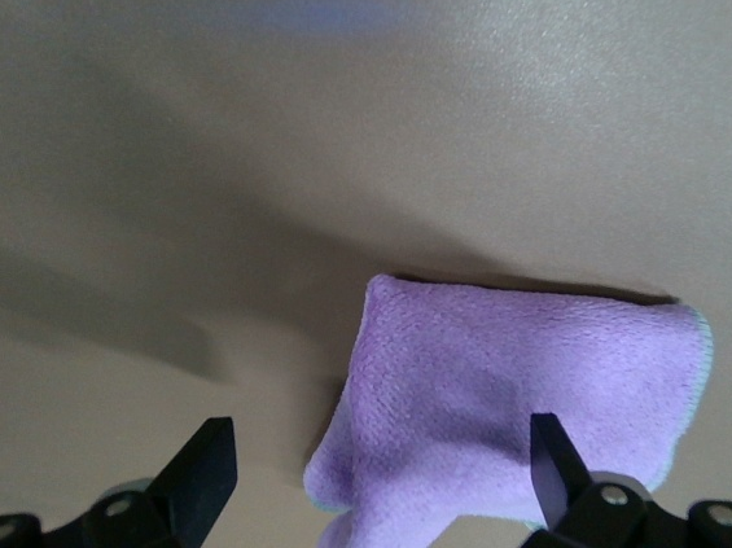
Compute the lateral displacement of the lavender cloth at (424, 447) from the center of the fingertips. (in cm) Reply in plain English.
The off-center distance of the lavender cloth from the gripper centerline is 1.3 cm right.
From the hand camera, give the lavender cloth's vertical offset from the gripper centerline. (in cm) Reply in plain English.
Aligning the fingers with the lavender cloth, as seen in the wrist camera, takes a vertical move of 0.2 cm down.
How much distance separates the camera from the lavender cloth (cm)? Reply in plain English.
From the look of it, the lavender cloth is 15.2 cm from the camera.
